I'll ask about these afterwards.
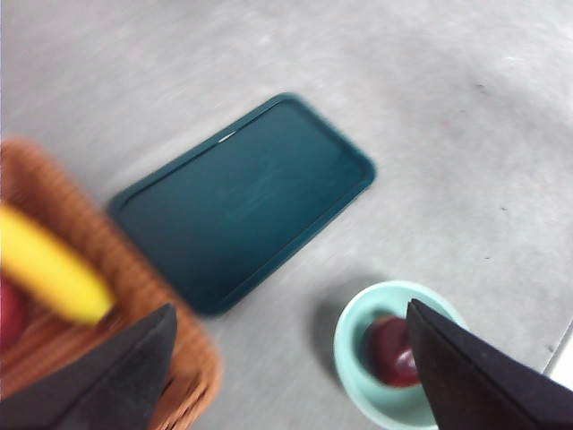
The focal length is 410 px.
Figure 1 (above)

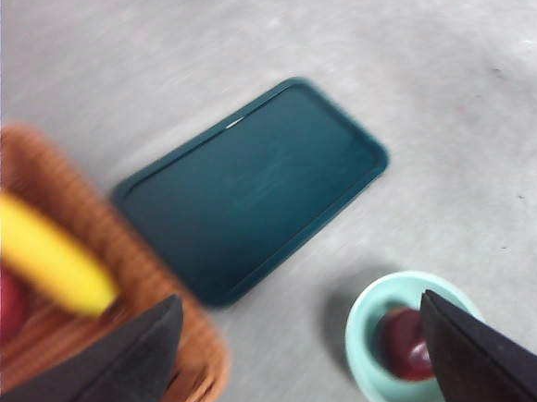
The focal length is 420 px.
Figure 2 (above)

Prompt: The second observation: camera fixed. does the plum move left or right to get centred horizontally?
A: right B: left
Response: B

